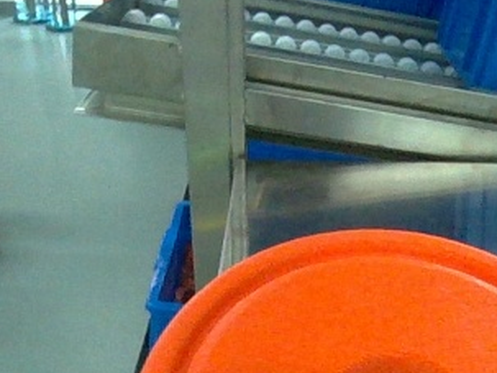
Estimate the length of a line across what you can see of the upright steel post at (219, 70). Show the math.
Real size ≈ 6.3 cm
Edge pixels: (183, 70), (243, 70)
Size in the image = 243 − 183 = 60 px
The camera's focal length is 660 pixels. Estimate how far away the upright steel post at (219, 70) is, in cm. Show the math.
Depth = focal length × real size ÷ size in the image = 660 × 6.3 ÷ 60 = 69.3 cm
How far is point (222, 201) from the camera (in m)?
0.765
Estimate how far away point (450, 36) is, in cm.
96.3
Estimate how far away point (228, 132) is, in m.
0.730
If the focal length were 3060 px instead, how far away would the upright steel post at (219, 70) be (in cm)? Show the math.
Depth = focal length × real size ÷ size in the image = 3060 × 6.3 ÷ 60 = 321.3 cm
